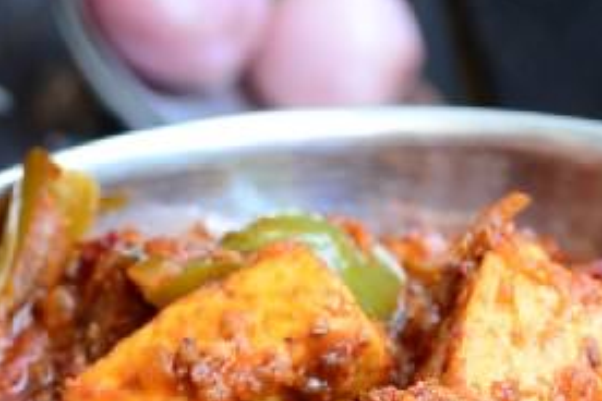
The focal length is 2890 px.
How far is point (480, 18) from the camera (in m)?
0.52
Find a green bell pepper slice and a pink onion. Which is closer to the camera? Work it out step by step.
Green bell pepper slice: pixel (265, 234), depth ≈ 30.3 cm
Pink onion: pixel (339, 38), depth ≈ 46.7 cm
Compare the depths: 30.3 < 46.7
Answer: green bell pepper slice
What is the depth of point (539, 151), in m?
0.32
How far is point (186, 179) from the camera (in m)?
0.32
